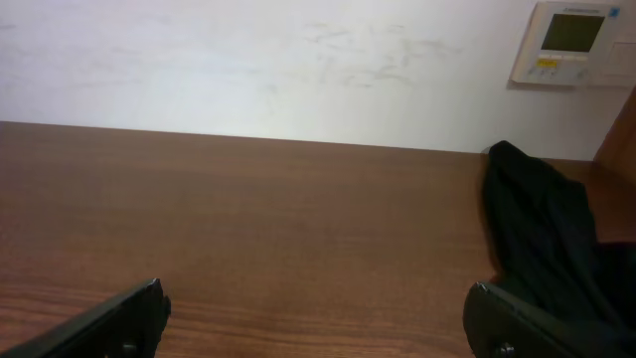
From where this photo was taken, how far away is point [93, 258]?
33.2 centimeters
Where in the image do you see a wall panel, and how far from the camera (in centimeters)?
[574, 42], 52.5 centimeters
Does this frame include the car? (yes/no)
No
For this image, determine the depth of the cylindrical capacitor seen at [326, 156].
I can't tell, because I don't see any cylindrical capacitor.
